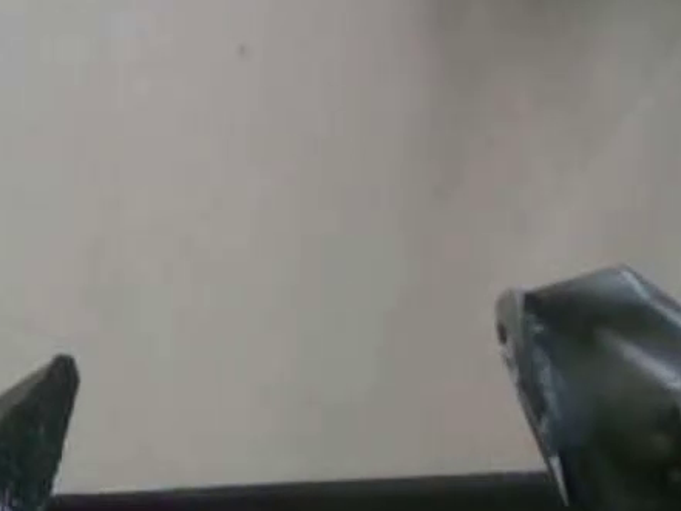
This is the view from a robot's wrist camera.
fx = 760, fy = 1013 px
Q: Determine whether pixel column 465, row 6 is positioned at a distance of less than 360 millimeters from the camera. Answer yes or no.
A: No.
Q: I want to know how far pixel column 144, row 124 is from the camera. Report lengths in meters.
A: Pixel column 144, row 124 sits about 0.501 meters away.
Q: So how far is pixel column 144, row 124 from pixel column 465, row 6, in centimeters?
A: Best guess: 21.6 centimeters.
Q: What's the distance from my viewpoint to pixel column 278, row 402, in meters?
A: I'd estimate 0.599 meters.
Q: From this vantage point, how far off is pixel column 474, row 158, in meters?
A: Estimated at 0.531 meters.
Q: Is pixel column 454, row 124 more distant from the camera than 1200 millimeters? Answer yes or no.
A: No.
